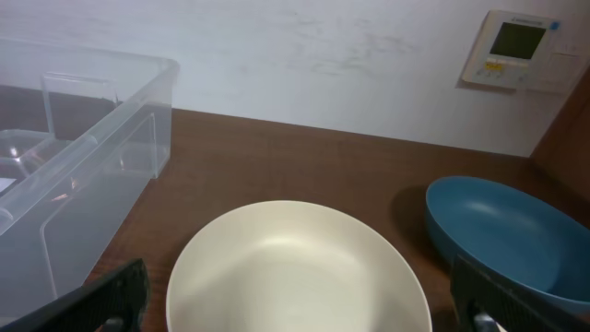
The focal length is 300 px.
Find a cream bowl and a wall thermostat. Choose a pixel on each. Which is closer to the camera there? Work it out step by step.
Cream bowl: at (295, 271), depth ≈ 30.4 cm
Wall thermostat: at (518, 51), depth ≈ 55.4 cm
Compare the depths: 30.4 < 55.4
Closer: cream bowl
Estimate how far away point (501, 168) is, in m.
0.600
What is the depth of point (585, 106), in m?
0.579
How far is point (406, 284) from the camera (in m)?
0.265
